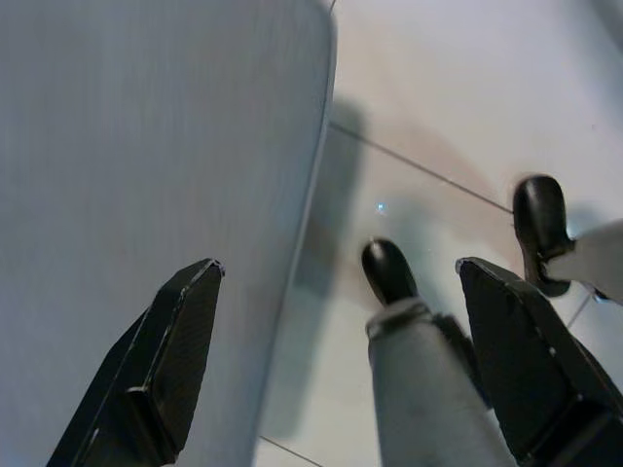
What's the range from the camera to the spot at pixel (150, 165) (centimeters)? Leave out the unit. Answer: 27.5
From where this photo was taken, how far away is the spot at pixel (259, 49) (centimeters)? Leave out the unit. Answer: 28.9
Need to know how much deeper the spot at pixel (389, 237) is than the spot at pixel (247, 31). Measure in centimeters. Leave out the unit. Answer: 36.7
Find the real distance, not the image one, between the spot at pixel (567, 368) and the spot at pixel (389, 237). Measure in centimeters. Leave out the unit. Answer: 59.0
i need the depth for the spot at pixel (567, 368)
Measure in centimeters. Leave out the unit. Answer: 7.0
